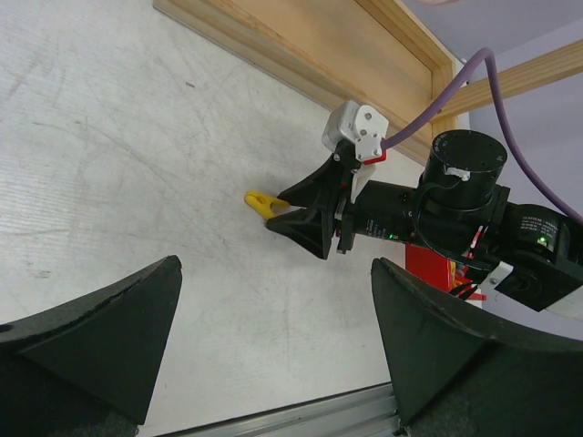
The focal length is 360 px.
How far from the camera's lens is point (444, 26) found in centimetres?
81.4

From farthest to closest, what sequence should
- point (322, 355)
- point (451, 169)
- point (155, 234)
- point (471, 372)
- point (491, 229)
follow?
point (322, 355) → point (155, 234) → point (491, 229) → point (451, 169) → point (471, 372)

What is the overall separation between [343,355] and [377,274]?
37.8 centimetres

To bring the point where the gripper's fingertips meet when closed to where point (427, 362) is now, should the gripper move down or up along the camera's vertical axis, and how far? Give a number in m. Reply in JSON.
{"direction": "down", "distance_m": 0.018}

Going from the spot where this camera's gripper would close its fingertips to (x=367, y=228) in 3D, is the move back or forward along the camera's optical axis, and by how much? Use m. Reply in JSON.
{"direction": "forward", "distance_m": 0.192}

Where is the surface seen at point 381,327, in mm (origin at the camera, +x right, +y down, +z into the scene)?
(35, 40, 136)

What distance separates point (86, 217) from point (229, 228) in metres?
0.14

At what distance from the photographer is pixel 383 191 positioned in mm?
335

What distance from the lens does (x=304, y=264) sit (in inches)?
17.91

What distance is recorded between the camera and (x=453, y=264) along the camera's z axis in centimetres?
59.3

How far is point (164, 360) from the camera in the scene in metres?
0.33

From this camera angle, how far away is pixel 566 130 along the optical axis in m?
0.76

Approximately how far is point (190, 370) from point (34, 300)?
14.8cm

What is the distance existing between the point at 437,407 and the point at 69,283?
293mm

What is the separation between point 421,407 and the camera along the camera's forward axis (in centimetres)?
9.4

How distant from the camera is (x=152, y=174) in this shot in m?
0.34

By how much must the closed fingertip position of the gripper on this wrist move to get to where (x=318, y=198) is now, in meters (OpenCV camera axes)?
(0.031, -0.039, 0.175)

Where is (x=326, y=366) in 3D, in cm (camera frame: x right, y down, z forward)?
(4.8, 18.5, 45.8)

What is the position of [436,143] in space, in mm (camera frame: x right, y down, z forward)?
(116, -62, 280)

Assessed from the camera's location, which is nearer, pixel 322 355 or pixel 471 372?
pixel 471 372

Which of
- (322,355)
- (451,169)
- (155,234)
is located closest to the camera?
(451,169)

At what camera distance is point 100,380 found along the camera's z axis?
0.284 feet

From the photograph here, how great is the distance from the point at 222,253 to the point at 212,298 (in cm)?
4.7

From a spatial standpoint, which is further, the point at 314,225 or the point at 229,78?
the point at 229,78

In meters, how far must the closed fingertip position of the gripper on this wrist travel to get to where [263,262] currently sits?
0.27

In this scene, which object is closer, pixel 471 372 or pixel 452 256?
pixel 471 372

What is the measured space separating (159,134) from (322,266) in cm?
25.7
